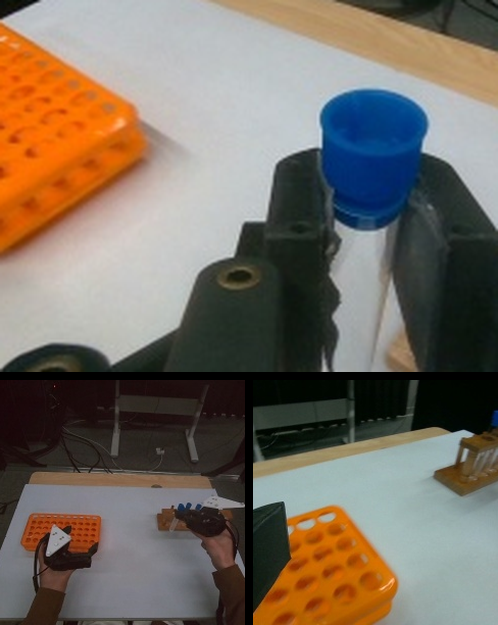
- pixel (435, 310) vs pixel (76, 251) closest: pixel (435, 310)
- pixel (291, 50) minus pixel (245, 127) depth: 6.5 centimetres
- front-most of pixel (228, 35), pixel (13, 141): pixel (13, 141)
